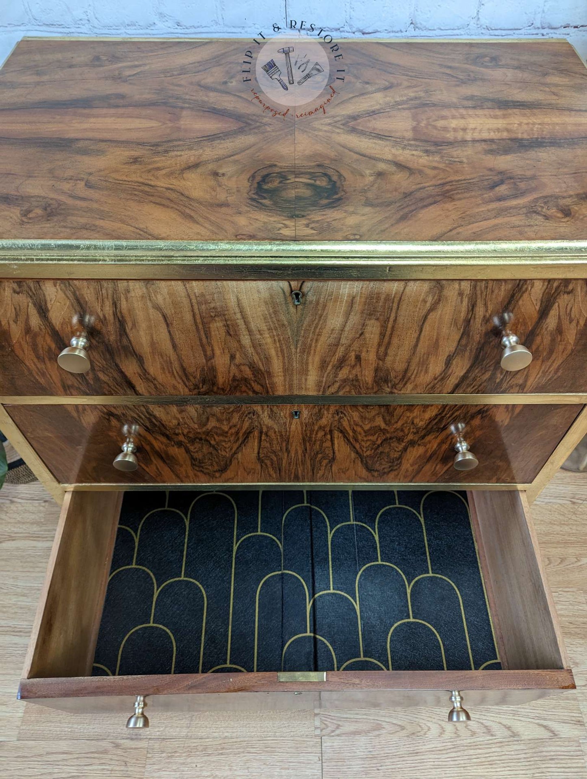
distance the open drawer seen at (312,665) to the brass plate on drawer seen at (301,676) ... 9 inches
distance the spot at pixel (458,50) to the spot at pixel (440,639) ... 33 inches
distance the spot at pixel (570,309) to the spot at pixel (307,643) ... 25 inches
closest between the brass plate on drawer seen at (301,676) and the open drawer seen at (312,665) ... the brass plate on drawer
camera depth of the spot at pixel (440,639) ... 48 inches
depth of the spot at pixel (570,309) ... 36 inches
